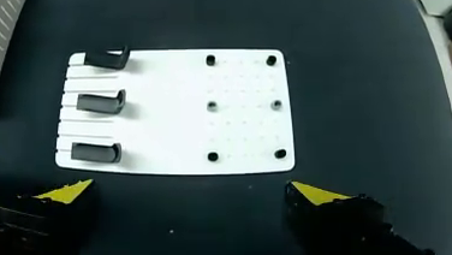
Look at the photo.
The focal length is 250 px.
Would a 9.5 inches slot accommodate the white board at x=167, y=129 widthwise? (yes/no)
Yes
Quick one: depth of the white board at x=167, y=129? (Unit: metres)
0.299 metres
